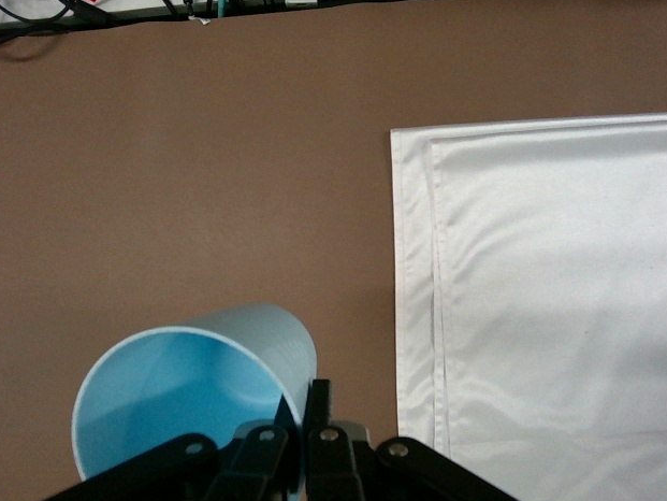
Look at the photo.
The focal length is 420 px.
Where along the depth axis is the cloth at (546, 297), counting from the camera?
0.475 metres.
Where along the depth axis is the blue cup at (192, 410), counting from the camera?
0.186 metres.
Where along the depth axis is point (129, 65), counting from the camera?
0.512 metres.
Where along the depth axis is point (511, 298), counting from the camera?
0.478 metres.
Where along the depth axis is point (491, 397), counting from the camera?
0.478 metres.
